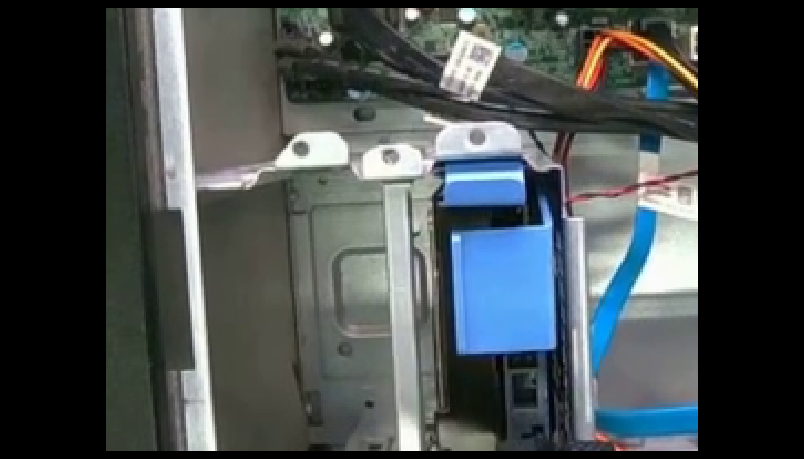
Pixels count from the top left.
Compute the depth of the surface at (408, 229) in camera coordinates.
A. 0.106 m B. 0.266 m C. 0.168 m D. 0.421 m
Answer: C
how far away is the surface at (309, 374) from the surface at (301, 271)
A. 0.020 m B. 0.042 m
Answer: B
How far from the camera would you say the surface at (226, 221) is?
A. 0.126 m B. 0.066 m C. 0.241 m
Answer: C
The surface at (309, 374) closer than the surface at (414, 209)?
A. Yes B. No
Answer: B
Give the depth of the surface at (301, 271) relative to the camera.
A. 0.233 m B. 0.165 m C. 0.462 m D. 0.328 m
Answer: D
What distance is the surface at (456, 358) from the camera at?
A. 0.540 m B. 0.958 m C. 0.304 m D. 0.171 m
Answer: D
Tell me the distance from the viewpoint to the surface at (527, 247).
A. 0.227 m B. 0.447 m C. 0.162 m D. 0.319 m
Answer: C
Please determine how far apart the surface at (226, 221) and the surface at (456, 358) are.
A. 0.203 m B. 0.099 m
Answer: B
